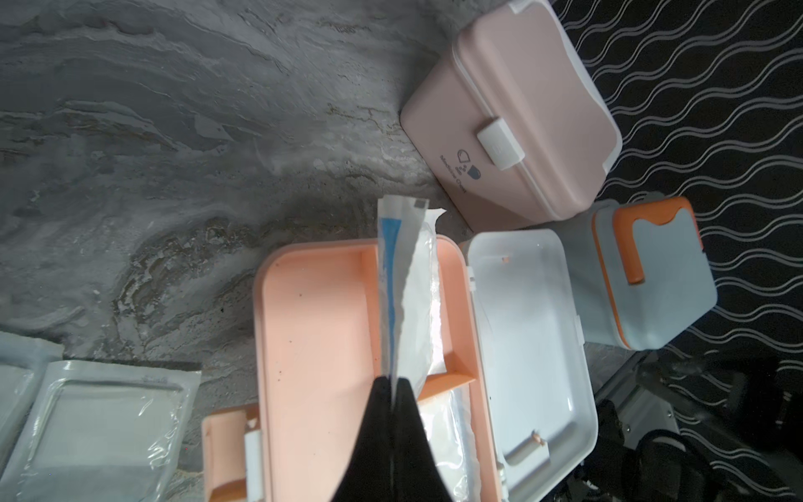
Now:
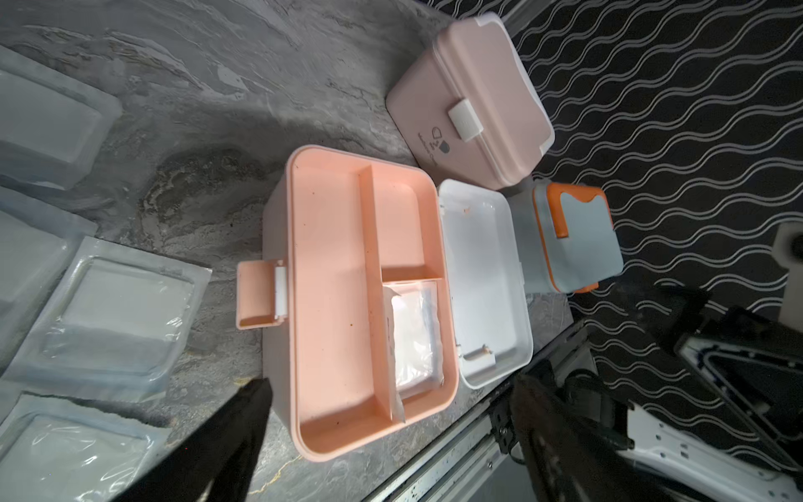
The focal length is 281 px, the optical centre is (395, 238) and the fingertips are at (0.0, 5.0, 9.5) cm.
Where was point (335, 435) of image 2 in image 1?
out of view
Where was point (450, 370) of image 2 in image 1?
[490, 498]
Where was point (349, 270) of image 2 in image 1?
[353, 385]
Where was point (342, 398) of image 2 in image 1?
out of view
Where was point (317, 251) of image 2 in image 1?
[307, 373]
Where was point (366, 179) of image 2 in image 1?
[369, 262]
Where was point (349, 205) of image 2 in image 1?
[349, 294]
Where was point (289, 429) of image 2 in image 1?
out of view
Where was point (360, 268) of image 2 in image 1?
[367, 380]
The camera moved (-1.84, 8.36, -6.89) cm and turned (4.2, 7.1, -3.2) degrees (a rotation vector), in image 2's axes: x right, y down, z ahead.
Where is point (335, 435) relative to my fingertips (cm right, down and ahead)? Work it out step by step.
Same point in image 1: out of view, so can't triangulate
Depth: about 21.4 cm
Right of the camera: about -4.6 cm
Down from the camera: about 14.1 cm
From the fingertips = (right, down, depth) - fingertips = (-4.6, 14.1, 21.4) - (0.0, 5.0, 9.5) = (-4.6, 9.1, 11.9) cm
Would the fingertips close on that exact spot? no
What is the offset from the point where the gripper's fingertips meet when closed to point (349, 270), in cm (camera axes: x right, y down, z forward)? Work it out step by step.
Same point in image 1: (353, 385)
Lens distortion: small
With the camera's turn undone = (353, 385) rotated by (-4.2, -7.1, 3.2) degrees = (304, 413)
Disparity in y = 413 - 270 = 143 px
Pixels from centre = 413 - 238 = 175 px
Depth = (focal length * move down - pixels from centre * move ahead) / disparity = (281 * 8.36 - 175 * (-6.89)) / 143 = (2349.16 - (-1205.75)) / 143 = 3554.91 / 143 = 24.9 cm
Right of the camera: about -4.0 cm
Down from the camera: about 2.7 cm
From the fingertips = (right, down, depth) - fingertips = (-4.0, 2.7, 24.9) - (0.0, 5.0, 9.5) = (-4.0, -2.3, 15.4) cm
Would the fingertips close on that exact spot? no
